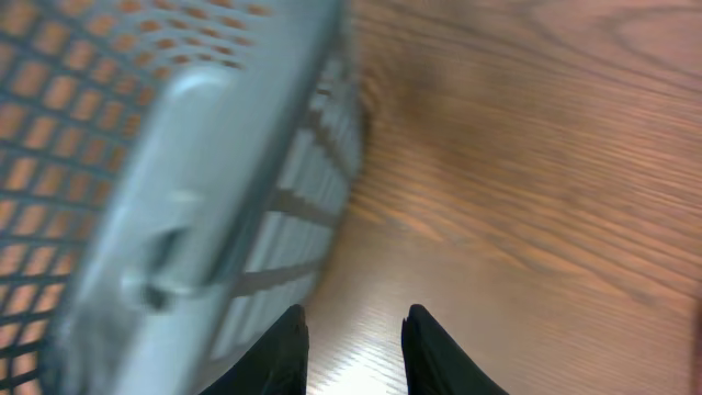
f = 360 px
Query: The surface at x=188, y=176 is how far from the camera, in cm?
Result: ~36.2 cm
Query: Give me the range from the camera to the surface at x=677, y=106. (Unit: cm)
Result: ~32.2 cm
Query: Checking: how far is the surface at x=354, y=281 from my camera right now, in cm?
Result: ~34.5 cm
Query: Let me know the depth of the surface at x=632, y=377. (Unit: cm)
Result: ~29.4 cm
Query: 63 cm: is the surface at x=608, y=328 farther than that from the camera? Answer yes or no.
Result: No
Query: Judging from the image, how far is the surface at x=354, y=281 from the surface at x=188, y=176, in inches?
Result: ~7.9 in
